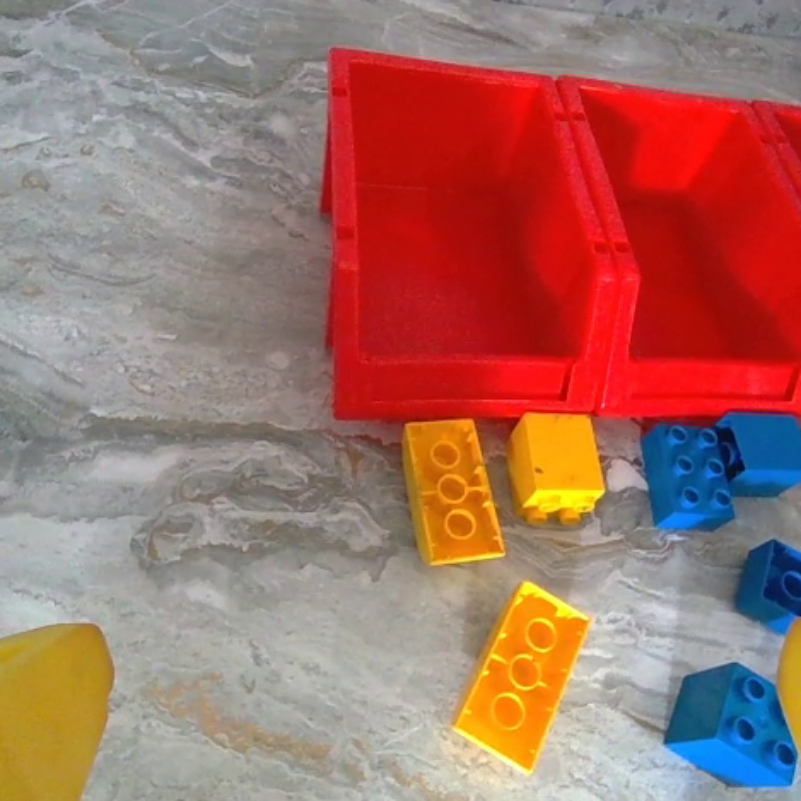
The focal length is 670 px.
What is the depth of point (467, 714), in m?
0.24
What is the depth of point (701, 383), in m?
0.32
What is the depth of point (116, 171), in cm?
36.4
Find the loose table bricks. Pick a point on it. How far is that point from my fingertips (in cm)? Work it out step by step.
Where the fingertips would meet: pixel (441, 661), depth ≈ 9.3 cm
Loose table bricks: pixel (523, 675), depth ≈ 25.7 cm
Forward = object depth − fingertip depth = 25.7 − 9.3 = 16.4 cm
Right of the fingertips ≈ 3.4 cm
Down from the fingertips ≈ 6.7 cm
Straight-line distance = √(forward² + right² + down²) = √(16.4² + 3.4² + 6.7²) = 18.0 cm
